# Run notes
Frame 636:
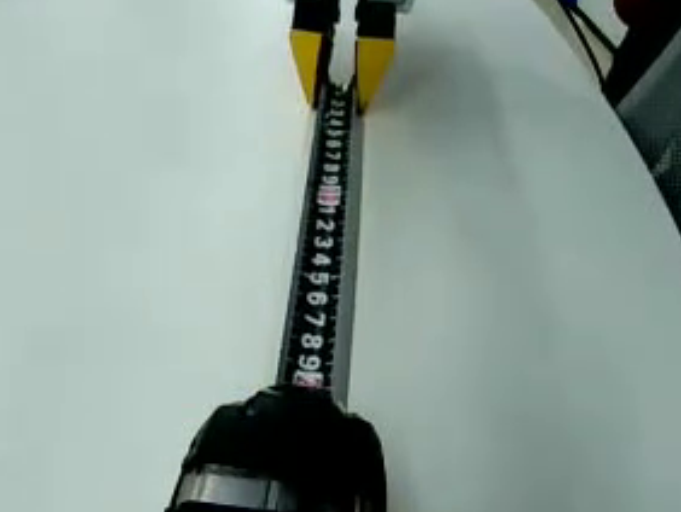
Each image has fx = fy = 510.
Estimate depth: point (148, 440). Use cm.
16.8
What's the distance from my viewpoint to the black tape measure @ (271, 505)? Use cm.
8.2
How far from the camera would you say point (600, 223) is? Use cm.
26.1
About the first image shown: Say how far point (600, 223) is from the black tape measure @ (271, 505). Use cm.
24.7
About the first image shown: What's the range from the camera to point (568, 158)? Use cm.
29.8
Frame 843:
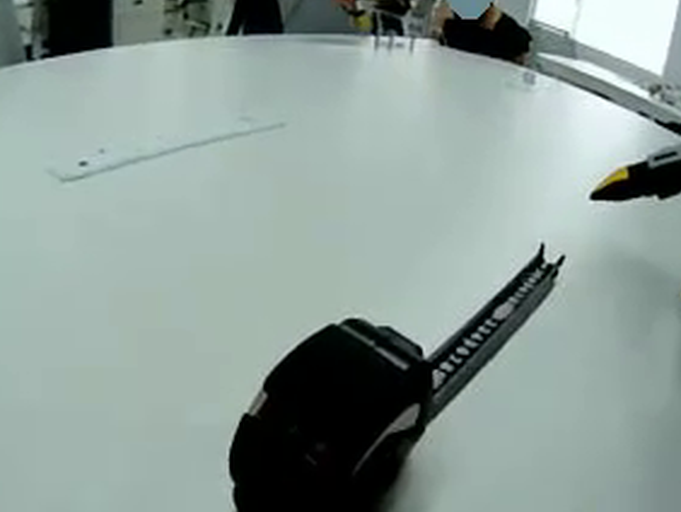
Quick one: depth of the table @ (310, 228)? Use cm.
41.3
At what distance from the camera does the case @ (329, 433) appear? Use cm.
15.4
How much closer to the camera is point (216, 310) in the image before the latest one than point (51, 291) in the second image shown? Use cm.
8.1
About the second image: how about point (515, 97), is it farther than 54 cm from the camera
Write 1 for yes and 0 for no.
1
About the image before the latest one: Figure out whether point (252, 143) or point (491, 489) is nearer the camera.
point (491, 489)
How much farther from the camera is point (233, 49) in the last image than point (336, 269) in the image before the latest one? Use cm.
84.3
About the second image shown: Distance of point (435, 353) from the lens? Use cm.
29.1
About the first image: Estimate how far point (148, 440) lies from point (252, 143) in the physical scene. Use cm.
17.7
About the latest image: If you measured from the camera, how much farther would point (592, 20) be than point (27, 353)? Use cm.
415.5
